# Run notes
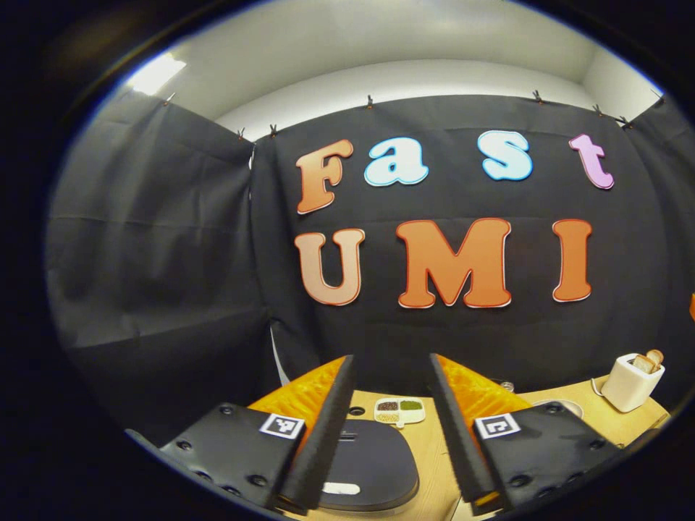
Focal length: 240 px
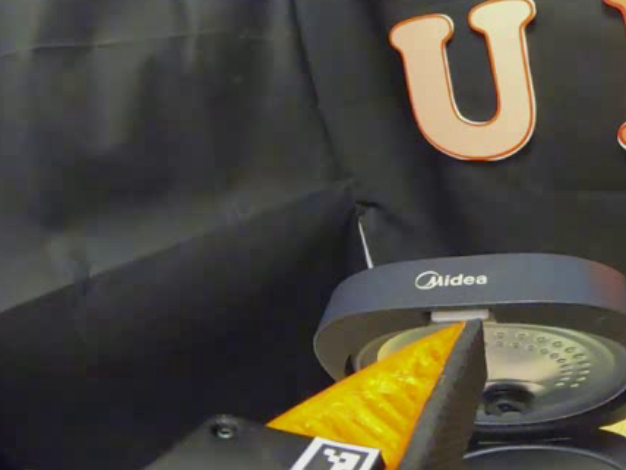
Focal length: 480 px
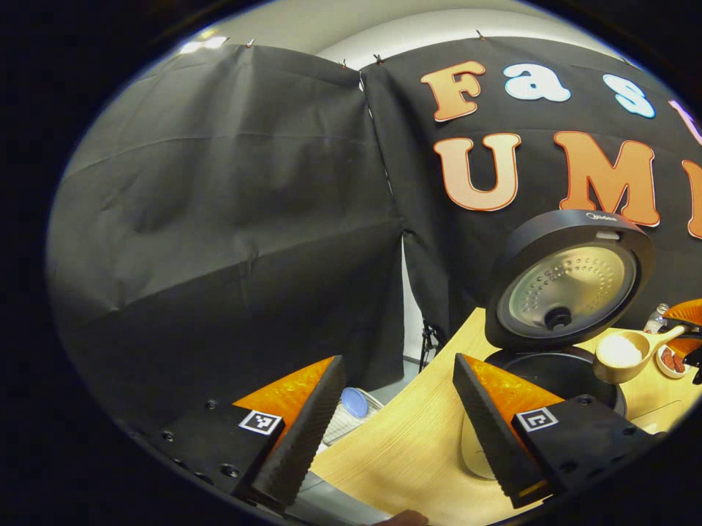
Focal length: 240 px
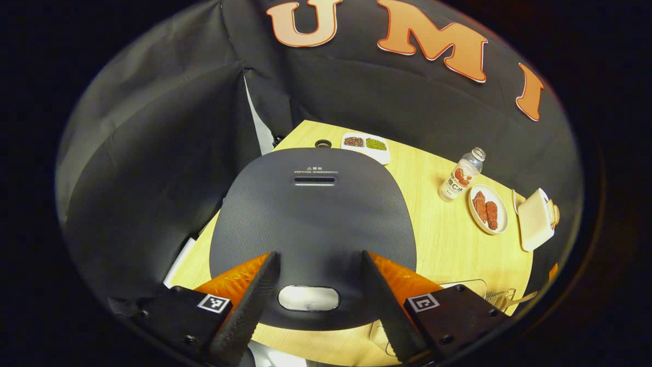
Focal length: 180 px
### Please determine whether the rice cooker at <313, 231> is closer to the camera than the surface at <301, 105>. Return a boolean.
true

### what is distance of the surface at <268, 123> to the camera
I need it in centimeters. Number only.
99.9

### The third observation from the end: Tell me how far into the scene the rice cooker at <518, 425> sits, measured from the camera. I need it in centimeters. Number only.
36.2

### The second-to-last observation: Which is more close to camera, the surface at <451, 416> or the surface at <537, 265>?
surface at <537, 265>

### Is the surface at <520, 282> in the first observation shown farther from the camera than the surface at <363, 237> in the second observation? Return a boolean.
false

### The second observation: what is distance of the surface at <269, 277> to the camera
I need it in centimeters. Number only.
99.4

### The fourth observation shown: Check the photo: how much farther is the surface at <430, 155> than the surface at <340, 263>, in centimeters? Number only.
40.7

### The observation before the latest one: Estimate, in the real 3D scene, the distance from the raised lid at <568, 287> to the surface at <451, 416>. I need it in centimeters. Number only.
35.6

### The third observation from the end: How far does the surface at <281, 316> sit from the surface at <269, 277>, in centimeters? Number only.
10.0

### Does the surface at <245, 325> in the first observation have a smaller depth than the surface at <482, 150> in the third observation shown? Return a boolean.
false

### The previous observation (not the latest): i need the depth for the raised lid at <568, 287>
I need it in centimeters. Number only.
19.5

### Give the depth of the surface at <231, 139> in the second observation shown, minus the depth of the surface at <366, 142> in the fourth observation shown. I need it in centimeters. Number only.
39.8

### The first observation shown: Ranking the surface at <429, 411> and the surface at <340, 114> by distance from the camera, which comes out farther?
surface at <340, 114>

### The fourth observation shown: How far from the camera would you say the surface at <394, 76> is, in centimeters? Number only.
43.5

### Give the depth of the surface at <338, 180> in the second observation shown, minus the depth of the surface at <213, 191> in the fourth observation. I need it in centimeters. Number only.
29.0

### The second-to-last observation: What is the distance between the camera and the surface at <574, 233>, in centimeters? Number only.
14.0

